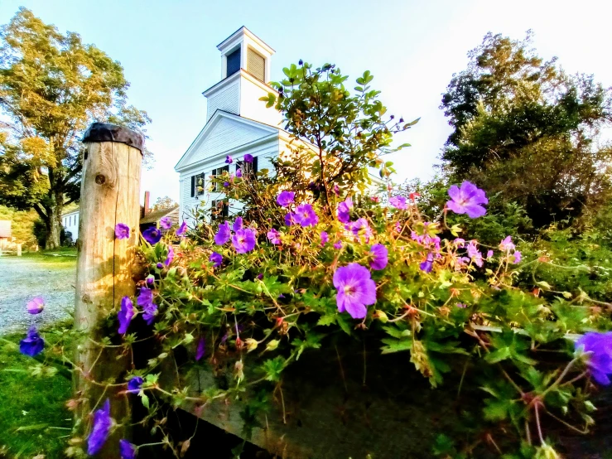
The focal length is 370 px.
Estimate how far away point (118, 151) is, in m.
0.94
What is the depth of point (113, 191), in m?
0.93
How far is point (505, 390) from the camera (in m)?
0.51
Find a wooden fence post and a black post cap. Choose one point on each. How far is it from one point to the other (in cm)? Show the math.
Wooden fence post: pixel (104, 269), depth ~ 90.5 cm
Black post cap: pixel (113, 135), depth ~ 92.7 cm
Offset in the image plane ~ 33.3 cm
Depth offset = 92.7 - 90.5 = 2.2 cm
Distance = sqrt(offset in the image plane**2 + depth offset**2) = sqrt(33.3**2 + 2.2**2) = 33.4 cm
